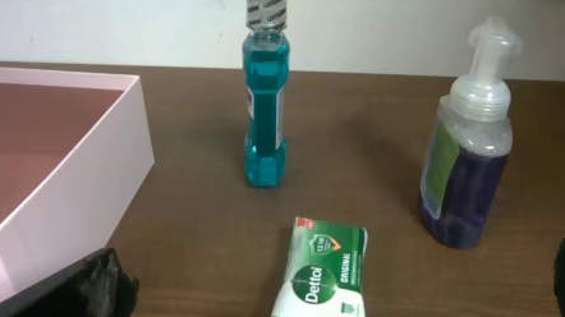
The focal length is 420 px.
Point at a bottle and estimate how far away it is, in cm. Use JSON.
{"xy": [472, 141], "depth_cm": 29.4}
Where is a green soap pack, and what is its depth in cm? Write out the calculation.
Position in the image: (318, 312)
Edges: (284, 277), (361, 290)
Apparent span = sqrt((361 - 284)^2 + (290 - 277)^2) = 78 px
Real span ≈ 4.9 cm
Depth = focal length * real span / apparent span = 420 * 4.9 / 78 = 26.4 cm
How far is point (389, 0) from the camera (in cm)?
58.5
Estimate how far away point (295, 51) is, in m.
0.619
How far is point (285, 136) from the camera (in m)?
0.469
